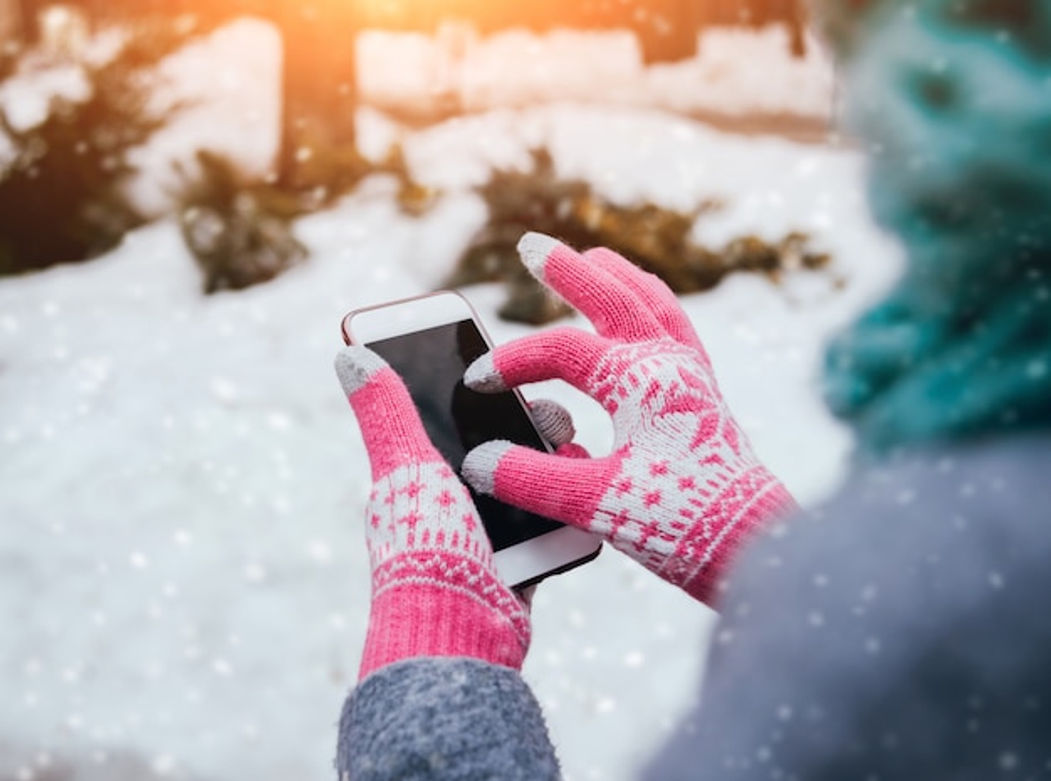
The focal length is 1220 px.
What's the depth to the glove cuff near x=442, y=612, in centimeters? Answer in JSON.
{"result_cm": 48.9}

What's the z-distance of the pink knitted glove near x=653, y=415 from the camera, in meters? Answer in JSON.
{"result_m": 0.536}

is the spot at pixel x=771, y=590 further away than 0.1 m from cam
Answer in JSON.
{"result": true}

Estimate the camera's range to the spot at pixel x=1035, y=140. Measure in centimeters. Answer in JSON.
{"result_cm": 45.0}

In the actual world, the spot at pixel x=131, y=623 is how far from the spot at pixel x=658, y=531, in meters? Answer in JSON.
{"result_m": 0.415}

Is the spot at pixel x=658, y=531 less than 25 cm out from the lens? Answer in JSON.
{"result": false}

